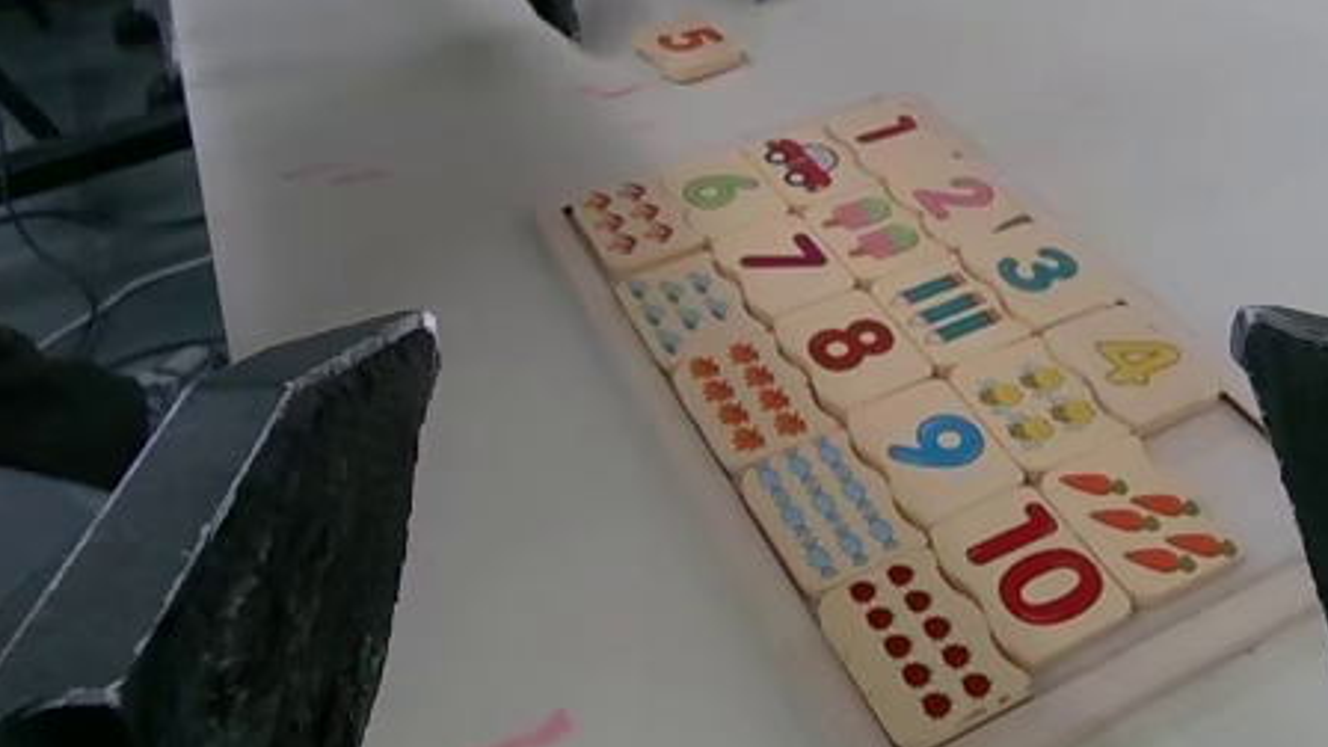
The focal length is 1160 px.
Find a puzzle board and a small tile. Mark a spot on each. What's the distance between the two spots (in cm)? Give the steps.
Puzzle board: at (994, 502), depth ≈ 24.5 cm
Small tile: at (828, 517), depth ≈ 24.4 cm
Gap in the image plane ≈ 3.5 cm
Depth gap = 24.5 - 24.4 = 0.1 cm
Distance = √(gap in the image plane² + depth gap²) = √(3.5² + 0.1²) = 3.5 cm
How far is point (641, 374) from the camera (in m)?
0.284
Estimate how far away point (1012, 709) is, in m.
0.211
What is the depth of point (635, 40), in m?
0.408
